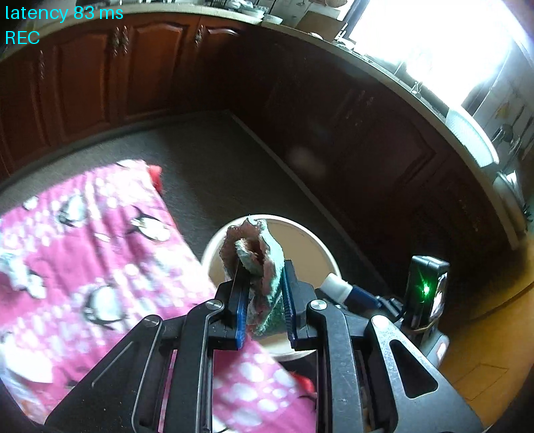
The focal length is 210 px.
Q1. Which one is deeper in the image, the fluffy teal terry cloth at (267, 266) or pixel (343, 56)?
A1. pixel (343, 56)

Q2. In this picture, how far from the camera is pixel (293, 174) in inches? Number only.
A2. 46.0

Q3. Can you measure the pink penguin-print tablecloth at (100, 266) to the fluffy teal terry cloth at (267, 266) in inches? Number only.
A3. 7.8

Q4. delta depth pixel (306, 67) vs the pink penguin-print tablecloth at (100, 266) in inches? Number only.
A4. 25.1

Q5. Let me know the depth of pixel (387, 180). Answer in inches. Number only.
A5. 30.0

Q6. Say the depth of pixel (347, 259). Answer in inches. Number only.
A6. 39.5

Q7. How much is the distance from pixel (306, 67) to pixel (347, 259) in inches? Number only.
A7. 39.7

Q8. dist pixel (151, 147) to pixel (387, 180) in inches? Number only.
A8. 47.8

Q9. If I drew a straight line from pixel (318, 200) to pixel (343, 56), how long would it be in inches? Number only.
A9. 30.1

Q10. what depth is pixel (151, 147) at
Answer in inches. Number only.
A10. 39.2

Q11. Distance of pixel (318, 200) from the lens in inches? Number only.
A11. 43.4

